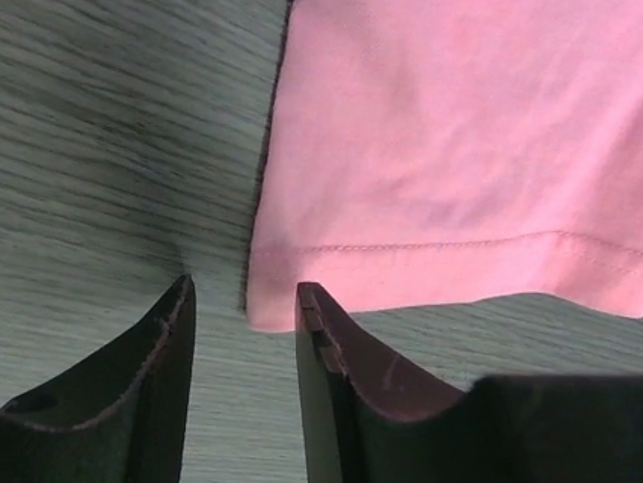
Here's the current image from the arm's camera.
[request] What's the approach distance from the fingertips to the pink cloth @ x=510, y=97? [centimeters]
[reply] 4.3cm
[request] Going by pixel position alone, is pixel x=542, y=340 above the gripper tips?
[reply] no
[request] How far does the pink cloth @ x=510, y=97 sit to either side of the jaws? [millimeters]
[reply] right: 70mm
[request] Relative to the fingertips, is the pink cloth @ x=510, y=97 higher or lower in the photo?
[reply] higher
